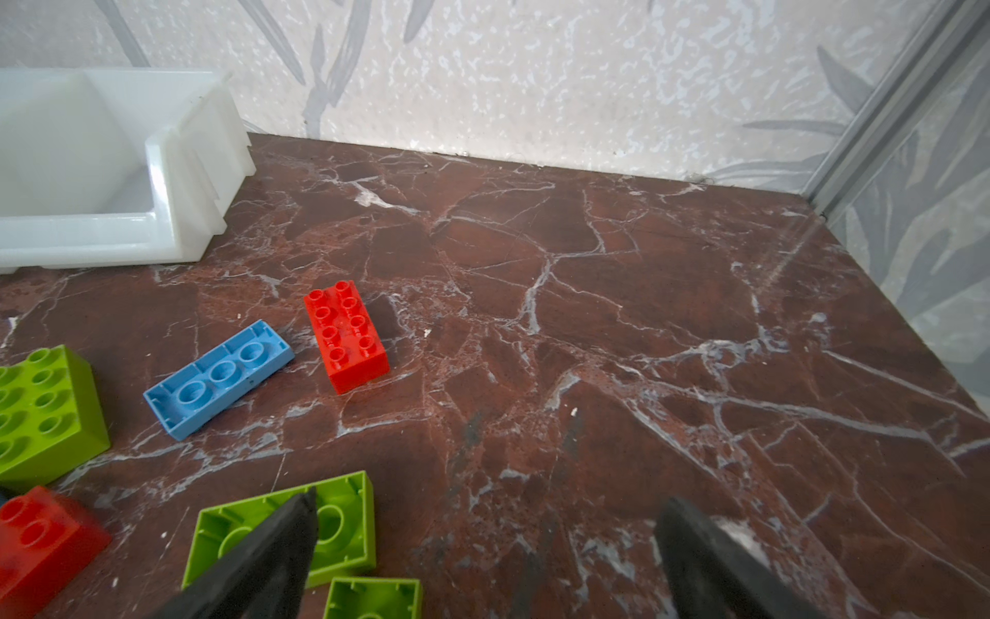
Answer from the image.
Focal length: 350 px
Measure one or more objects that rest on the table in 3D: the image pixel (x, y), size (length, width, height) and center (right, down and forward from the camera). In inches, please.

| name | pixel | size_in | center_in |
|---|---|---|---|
| blue toy brick | [183, 402] | [2.5, 1.5, 0.6] | [-5.8, 1.4, 7.4] |
| red toy brick | [353, 354] | [2.5, 1.2, 0.9] | [-3.5, 0.6, 8.2] |

